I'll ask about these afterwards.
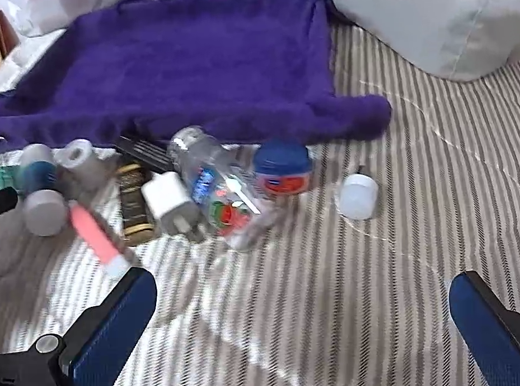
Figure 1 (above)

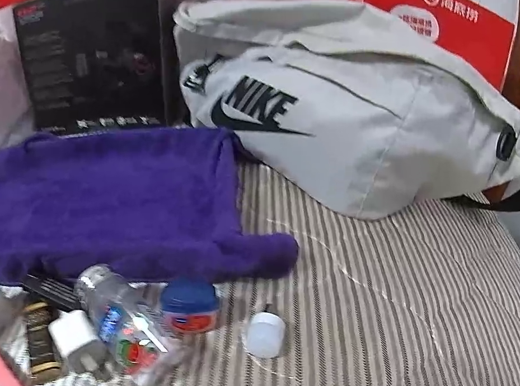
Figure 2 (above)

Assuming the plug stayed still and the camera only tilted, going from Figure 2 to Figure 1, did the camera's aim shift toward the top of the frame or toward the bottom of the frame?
toward the bottom of the frame
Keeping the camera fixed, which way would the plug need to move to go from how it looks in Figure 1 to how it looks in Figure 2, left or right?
left
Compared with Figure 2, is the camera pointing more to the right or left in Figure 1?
left
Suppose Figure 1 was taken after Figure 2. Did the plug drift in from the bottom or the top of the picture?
the bottom
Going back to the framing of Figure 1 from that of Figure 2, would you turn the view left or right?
left
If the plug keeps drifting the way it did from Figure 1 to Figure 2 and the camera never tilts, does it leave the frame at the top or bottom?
bottom
